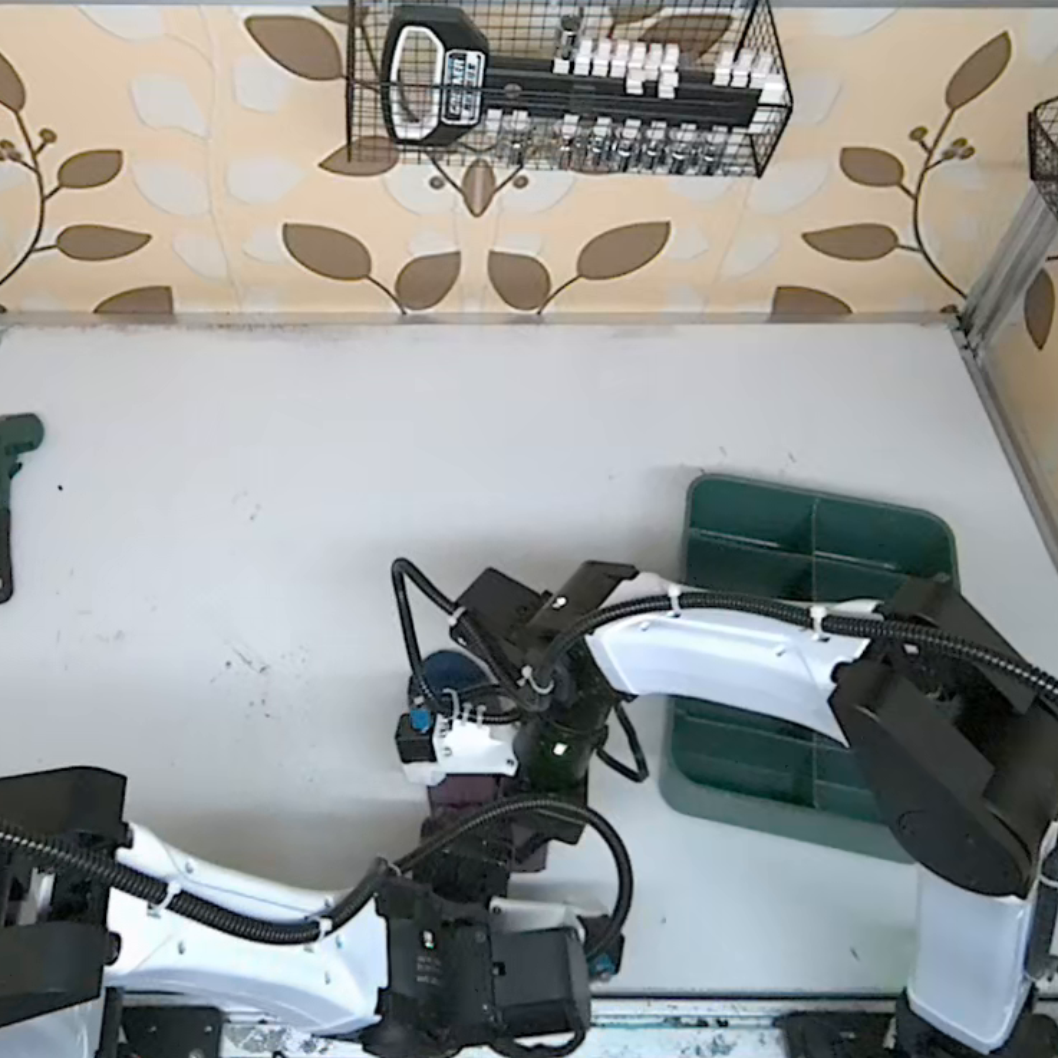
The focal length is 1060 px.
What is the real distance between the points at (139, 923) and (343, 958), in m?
0.124
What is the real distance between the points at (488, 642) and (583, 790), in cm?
13.8
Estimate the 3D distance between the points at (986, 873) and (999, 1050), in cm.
22.7
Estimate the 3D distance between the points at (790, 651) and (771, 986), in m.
0.389
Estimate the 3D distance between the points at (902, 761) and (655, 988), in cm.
41.6
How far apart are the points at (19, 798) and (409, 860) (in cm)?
27.4
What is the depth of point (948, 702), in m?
0.552
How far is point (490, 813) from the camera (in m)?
0.680
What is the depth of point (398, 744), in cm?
79.1
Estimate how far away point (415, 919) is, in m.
0.587
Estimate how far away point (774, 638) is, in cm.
56.1
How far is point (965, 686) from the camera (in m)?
0.534
